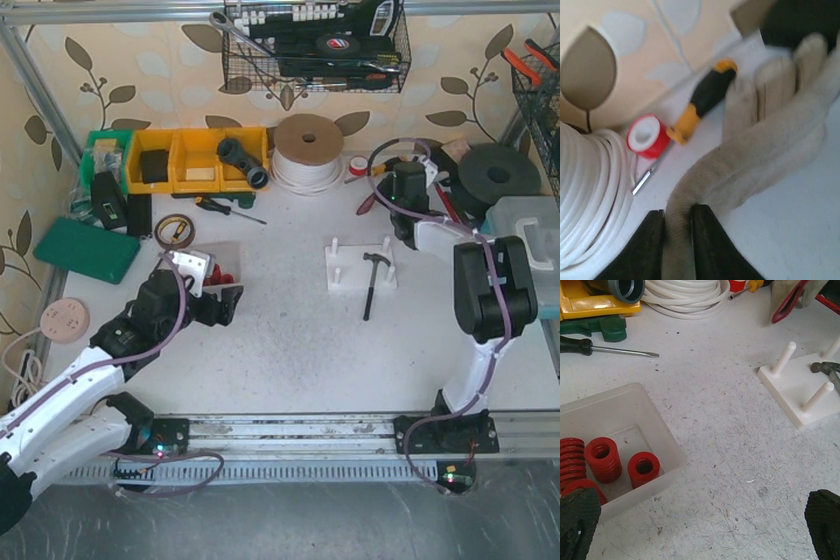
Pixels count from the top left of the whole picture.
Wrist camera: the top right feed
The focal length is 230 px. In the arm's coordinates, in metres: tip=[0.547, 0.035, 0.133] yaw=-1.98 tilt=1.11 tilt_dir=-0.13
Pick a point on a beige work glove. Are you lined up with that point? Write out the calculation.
Beige work glove: at (767, 145)
Where the gripper would land, going straight down: (674, 217)
Offset right in the image ≈ 0.040 m
Offset up in the image ≈ 0.041 m
Image right, in the arm's axes = (cos(yaw), sin(yaw)) = (cos(-1.98), sin(-1.98)) = (-0.398, -0.917)
Image up, in the arm's axes = (-sin(yaw), cos(yaw)) = (0.917, -0.398)
Move = offset right · image right + offset up · image up = 0.040 · (-0.398, -0.917) + 0.041 · (0.917, -0.398) = (0.022, -0.053) m
New position = tip + move = (0.547, 0.035) + (0.022, -0.053) = (0.569, -0.018) m
Length of the move = √(0.022² + (-0.053)²) = 0.057 m
Lined up (within 0.02 m)? 0.057 ≥ 0.02, so no
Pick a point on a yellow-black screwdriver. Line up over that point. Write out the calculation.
Yellow-black screwdriver: at (703, 102)
Where the gripper would land, going straight down: (674, 217)
Offset right in the image ≈ -0.014 m, ignoring height (the point only appears right of the landing spot because of the viewpoint)
Offset up in the image ≈ 0.138 m
Image right, in the arm's axes = (cos(yaw), sin(yaw)) = (cos(-1.98), sin(-1.98)) = (-0.398, -0.917)
Image up, in the arm's axes = (-sin(yaw), cos(yaw)) = (0.917, -0.398)
Move = offset right · image right + offset up · image up = -0.014 · (-0.398, -0.917) + 0.138 · (0.917, -0.398) = (0.132, -0.042) m
New position = tip + move = (0.547, 0.035) + (0.132, -0.042) = (0.679, -0.007) m
Length of the move = √(0.132² + (-0.042)²) = 0.139 m
Lined up before moving (within 0.02 m)? 0.139 ≥ 0.02, so no
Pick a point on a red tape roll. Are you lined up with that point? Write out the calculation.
Red tape roll: at (646, 136)
Where the gripper would land, going straight down: (674, 217)
Offset right in the image ≈ -0.089 m
Offset up in the image ≈ 0.123 m
Image right, in the arm's axes = (cos(yaw), sin(yaw)) = (cos(-1.98), sin(-1.98)) = (-0.398, -0.917)
Image up, in the arm's axes = (-sin(yaw), cos(yaw)) = (0.917, -0.398)
Move = offset right · image right + offset up · image up = -0.089 · (-0.398, -0.917) + 0.123 · (0.917, -0.398) = (0.148, 0.033) m
New position = tip + move = (0.547, 0.035) + (0.148, 0.033) = (0.695, 0.068) m
Length of the move = √(0.148² + 0.033²) = 0.152 m
Lined up (within 0.02 m)? 0.152 ≥ 0.02, so no
